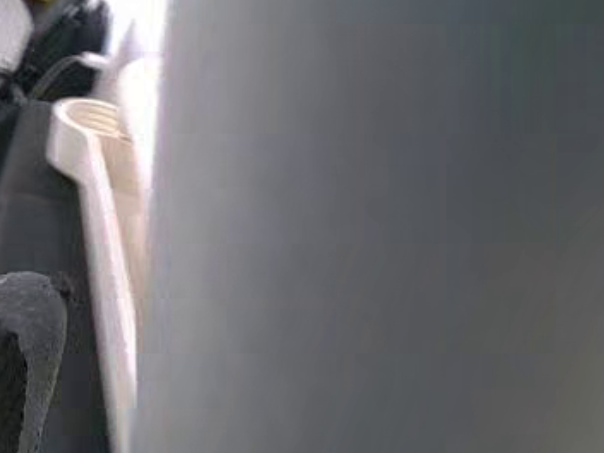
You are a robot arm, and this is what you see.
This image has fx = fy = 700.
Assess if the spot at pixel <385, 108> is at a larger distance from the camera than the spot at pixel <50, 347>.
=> nope
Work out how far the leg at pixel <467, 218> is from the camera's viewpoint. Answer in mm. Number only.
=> 53
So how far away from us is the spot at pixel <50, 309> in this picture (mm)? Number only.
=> 90
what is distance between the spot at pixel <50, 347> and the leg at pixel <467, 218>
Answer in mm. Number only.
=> 59
